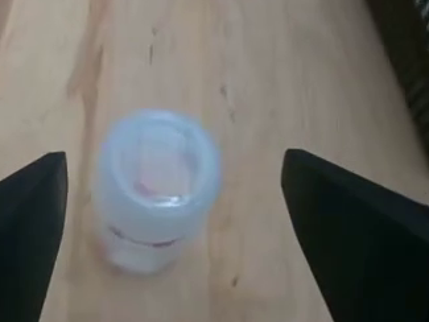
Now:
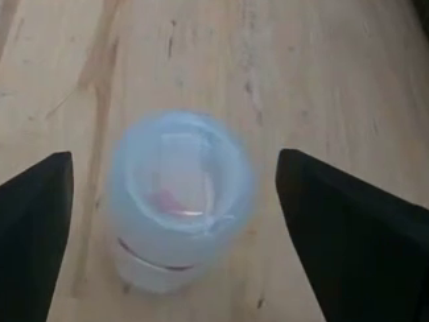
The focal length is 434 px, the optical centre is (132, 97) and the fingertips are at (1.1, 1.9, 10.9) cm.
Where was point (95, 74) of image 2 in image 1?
[82, 80]
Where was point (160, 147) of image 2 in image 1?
[143, 143]
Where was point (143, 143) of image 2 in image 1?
[128, 140]
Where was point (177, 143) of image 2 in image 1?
[158, 139]
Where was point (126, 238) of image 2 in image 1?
[114, 222]
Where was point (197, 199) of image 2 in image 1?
[175, 185]
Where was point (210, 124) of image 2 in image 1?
[187, 122]
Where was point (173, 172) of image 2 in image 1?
[155, 163]
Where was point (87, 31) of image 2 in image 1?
[74, 40]
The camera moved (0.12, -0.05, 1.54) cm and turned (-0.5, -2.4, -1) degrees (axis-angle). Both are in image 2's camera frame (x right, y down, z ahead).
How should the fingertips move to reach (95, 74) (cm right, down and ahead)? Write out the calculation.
In image 1: (82, 80)
Lens distortion: small
With the camera's turn undone = (82, 80) rotated by (0.5, 2.4, 1) degrees = (101, 76)
Shift in x = 101 - 95 = 6 px, too small to triangulate
Estimated depth ≈ 17.8 cm
Right of the camera = (x - centre x) * depth / focal length = (95 - 132) * 17.8 / 434 = -1.5 cm
Down from the camera = (y - centre y) * depth / focal length = (74 - 97) * 17.8 / 434 = -0.9 cm
From the fingertips = (right, down, depth) - fingertips = (-1.5, -0.9, 17.8) - (1.1, 1.9, 10.9) = (-2.6, -2.8, 6.9) cm
Would closing now pinch that exact spot? no
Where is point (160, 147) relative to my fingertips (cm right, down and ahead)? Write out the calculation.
In image 1: (143, 143)
Lens distortion: small
With the camera's turn undone = (143, 143) rotated by (0.5, 2.4, 1) degrees = (160, 140)
Shift in y = 140 - 147 = -7 px, too small to triangulate
Estimated depth ≈ 9.5 cm
Right of the camera = (x - centre x) * depth / focal length = (160 - 132) * 9.5 / 434 = 0.6 cm
Down from the camera = (y - centre y) * depth / focal length = (147 - 97) * 9.5 / 434 = 1.1 cm
From the fingertips = (right, down, depth) - fingertips = (0.6, 1.1, 9.5) - (1.1, 1.9, 10.9) = (-0.5, -0.8, -1.4) cm
Would closing now pinch that exact spot? maybe
